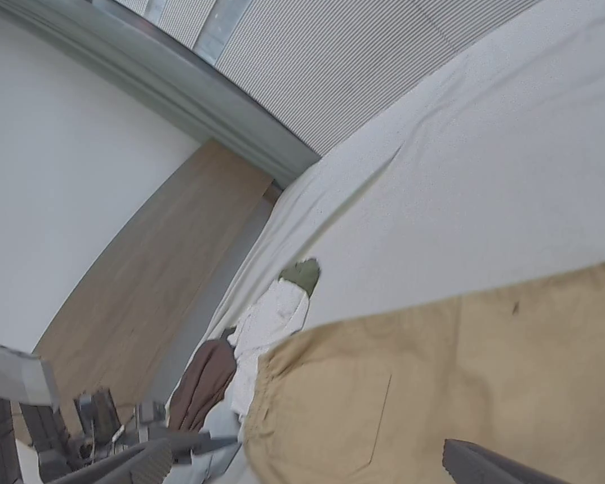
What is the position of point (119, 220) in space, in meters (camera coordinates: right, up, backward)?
(-0.748, 0.114, -1.105)

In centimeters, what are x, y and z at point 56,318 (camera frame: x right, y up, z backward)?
(-82.9, -21.6, -78.0)

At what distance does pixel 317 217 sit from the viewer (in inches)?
31.20

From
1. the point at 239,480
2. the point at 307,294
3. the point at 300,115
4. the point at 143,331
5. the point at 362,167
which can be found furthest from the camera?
the point at 300,115

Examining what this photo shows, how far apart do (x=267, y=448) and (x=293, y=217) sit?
2.646ft

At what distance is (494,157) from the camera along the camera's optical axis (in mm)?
362

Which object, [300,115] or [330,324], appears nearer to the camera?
[330,324]

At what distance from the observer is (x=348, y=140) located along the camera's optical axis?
1155mm

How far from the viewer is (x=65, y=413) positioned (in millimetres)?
658

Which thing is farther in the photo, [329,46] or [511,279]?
[329,46]

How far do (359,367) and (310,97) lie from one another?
1275 mm

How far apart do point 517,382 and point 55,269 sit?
1281mm

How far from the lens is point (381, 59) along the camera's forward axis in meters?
1.07

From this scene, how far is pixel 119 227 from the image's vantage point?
109.0 centimetres

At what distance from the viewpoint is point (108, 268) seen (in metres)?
0.95

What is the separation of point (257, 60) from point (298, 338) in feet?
4.29

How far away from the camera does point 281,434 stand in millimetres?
287

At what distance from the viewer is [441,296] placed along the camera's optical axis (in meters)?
0.29

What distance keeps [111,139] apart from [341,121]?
1.06 metres

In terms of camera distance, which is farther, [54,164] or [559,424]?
[54,164]

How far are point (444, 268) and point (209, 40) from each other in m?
1.47

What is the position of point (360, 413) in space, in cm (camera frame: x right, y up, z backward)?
(5.6, -16.2, -24.5)

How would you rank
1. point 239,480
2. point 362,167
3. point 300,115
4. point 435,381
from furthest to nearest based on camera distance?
1. point 300,115
2. point 362,167
3. point 239,480
4. point 435,381
